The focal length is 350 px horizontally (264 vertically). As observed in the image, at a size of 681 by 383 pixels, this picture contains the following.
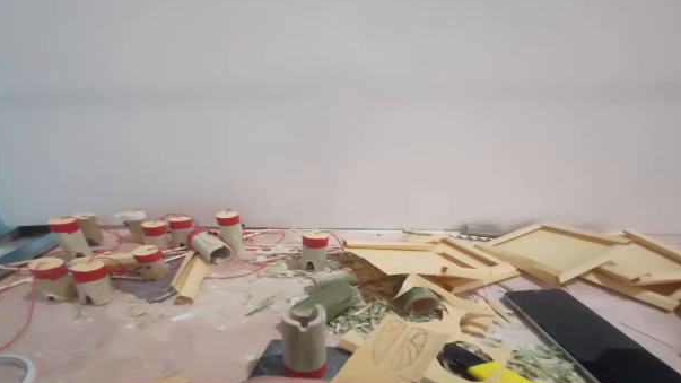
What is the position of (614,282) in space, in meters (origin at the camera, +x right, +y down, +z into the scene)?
(0.330, 0.148, 0.411)

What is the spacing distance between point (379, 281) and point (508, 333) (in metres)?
0.160

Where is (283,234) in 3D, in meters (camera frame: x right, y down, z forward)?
(-0.097, 0.099, 0.577)

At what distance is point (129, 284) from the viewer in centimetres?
41.4

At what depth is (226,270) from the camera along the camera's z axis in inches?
17.91

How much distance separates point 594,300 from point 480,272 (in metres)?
0.148

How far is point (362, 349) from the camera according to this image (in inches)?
6.36

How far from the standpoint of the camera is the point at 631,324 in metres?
0.345

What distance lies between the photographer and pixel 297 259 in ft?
1.556

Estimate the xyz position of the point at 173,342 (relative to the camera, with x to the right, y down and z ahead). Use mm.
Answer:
(-164, 196, 307)

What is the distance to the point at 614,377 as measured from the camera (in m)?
0.739

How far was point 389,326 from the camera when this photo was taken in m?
0.169

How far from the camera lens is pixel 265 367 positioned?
27.4 centimetres

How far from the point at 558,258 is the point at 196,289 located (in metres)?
0.455

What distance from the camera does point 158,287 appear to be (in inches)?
15.95
